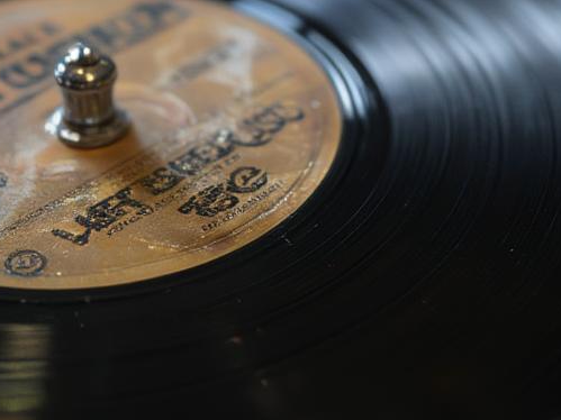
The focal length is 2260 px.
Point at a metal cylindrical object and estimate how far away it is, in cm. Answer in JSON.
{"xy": [87, 99], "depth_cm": 49.3}
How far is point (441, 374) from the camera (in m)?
0.427
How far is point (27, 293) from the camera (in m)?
0.455
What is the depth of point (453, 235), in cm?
45.9
